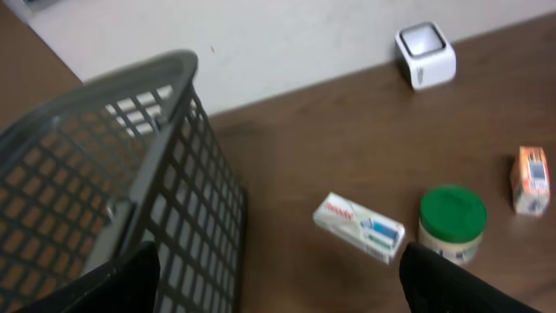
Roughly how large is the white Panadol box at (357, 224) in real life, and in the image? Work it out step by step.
Physical size: about 12.3 cm
Opposite edges: (320, 204), (398, 246)
Apparent size = sqrt((398 - 320)^2 + (246 - 204)^2) = 89 px
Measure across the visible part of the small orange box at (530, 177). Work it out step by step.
Physical size: about 8.6 cm
Opposite edges: (530, 147), (530, 214)
Apparent size = 214 - 147 = 67 px
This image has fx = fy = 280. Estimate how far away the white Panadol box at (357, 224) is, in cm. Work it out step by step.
Distance from the camera = focal length * physical size / apparent size = 280 * 12.3 / 89 = 38.7 cm
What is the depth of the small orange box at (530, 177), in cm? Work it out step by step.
Distance from the camera = focal length * physical size / apparent size = 280 * 8.6 / 67 = 35.9 cm
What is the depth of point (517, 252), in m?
0.339
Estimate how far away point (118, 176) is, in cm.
47.4
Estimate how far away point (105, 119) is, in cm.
42.5
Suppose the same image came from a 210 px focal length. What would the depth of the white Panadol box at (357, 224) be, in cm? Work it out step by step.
Distance from the camera = focal length * physical size / apparent size = 210 * 12.3 / 89 = 29.0 cm
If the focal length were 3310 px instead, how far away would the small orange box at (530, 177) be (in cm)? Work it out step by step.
Distance from the camera = focal length * physical size / apparent size = 3310 * 8.6 / 67 = 424.9 cm
